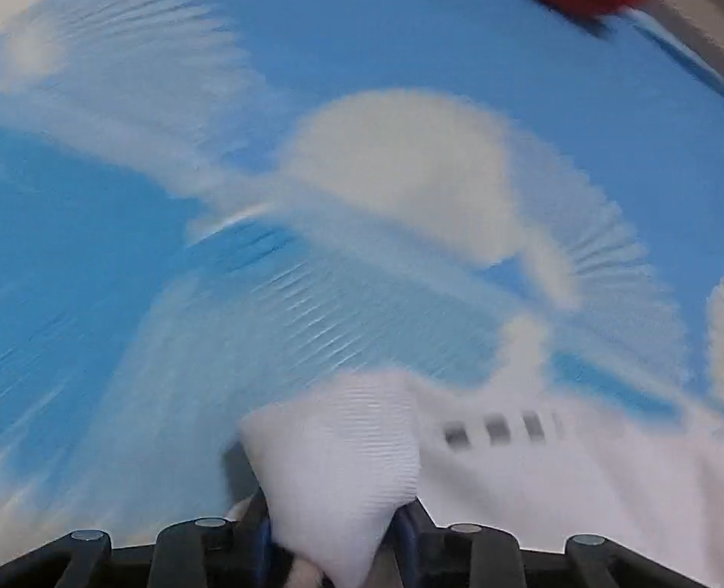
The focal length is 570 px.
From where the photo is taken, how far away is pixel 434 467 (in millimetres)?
168

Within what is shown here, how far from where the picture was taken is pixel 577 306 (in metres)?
0.291

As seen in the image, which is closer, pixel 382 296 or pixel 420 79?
pixel 382 296

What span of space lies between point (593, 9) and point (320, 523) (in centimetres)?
62.4

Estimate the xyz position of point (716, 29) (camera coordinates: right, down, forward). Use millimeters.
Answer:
(738, -582, 906)

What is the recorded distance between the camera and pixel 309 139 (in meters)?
0.272

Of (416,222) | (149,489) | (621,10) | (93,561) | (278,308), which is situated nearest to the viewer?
(93,561)

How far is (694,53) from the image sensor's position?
2.345 feet

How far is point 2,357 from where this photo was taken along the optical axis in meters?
0.162

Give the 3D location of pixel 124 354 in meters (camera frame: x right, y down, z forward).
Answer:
(-0.083, 0.019, 0.181)

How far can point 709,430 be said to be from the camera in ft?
0.955

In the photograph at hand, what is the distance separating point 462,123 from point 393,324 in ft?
0.539

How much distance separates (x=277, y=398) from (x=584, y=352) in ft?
0.549

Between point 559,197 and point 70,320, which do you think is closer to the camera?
point 70,320

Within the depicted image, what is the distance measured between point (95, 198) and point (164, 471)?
0.115 m

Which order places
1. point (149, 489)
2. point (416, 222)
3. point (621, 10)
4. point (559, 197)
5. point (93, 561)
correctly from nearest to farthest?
point (93, 561) < point (149, 489) < point (416, 222) < point (559, 197) < point (621, 10)

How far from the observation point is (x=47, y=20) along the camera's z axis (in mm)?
249

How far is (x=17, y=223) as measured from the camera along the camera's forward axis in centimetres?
18.8

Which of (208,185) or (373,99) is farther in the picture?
(373,99)

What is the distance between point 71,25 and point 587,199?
0.335m

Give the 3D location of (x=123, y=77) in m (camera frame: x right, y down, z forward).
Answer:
(-0.117, -0.111, 0.247)

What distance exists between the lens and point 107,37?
0.258m

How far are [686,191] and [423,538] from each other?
463 mm
